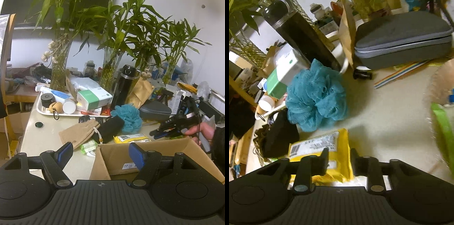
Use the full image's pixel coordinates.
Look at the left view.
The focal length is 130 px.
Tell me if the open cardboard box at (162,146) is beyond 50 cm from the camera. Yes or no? No
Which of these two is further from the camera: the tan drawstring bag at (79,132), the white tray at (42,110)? When the tan drawstring bag at (79,132) and the white tray at (42,110) are compared by camera distance, the farther is the white tray.
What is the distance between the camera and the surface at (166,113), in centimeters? The camera is separated from the surface at (166,113) by 64.5 cm.
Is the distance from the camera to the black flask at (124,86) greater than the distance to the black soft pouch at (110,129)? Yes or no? Yes
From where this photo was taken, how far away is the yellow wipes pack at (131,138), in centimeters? The distance from the camera to the yellow wipes pack at (131,138) is 43.2 cm.
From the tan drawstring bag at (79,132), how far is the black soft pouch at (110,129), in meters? Between the tan drawstring bag at (79,132) and the black soft pouch at (110,129), the distance is 0.104 m.
